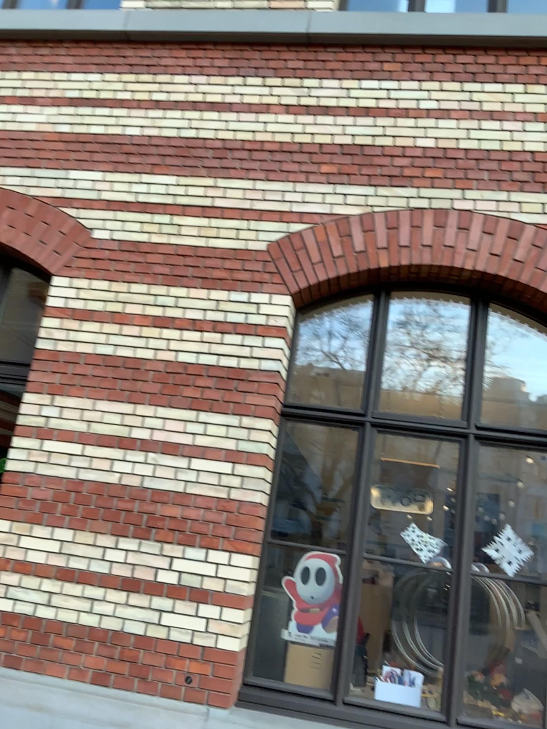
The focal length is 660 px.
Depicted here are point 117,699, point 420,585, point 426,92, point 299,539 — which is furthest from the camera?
point 426,92

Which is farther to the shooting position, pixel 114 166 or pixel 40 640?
pixel 114 166

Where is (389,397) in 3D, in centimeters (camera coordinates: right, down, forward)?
(70, 20, 399)

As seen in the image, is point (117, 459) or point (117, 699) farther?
point (117, 459)

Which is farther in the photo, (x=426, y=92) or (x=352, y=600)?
(x=426, y=92)

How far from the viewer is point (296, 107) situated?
14.4 feet

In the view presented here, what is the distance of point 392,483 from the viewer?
3.88 m

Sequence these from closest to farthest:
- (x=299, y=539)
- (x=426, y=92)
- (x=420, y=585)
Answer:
1. (x=420, y=585)
2. (x=299, y=539)
3. (x=426, y=92)

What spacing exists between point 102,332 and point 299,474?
1.50 meters

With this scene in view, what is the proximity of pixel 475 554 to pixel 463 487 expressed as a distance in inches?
15.0

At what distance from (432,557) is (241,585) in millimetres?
1101

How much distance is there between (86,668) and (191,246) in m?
2.51

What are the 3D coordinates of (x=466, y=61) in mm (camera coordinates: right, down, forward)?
(1256, -1974, 4274)

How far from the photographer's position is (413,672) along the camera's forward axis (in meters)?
3.65

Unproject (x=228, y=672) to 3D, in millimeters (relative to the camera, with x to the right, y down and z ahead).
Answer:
(-238, 1643, 3511)

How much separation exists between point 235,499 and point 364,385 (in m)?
1.05

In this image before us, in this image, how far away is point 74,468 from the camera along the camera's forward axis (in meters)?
3.87

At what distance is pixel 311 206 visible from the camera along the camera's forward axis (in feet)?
13.6

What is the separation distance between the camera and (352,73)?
4.39 m

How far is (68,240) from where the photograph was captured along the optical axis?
433cm

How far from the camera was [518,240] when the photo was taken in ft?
12.8

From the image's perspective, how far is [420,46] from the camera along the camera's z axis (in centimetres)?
437

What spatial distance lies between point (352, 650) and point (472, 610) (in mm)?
709
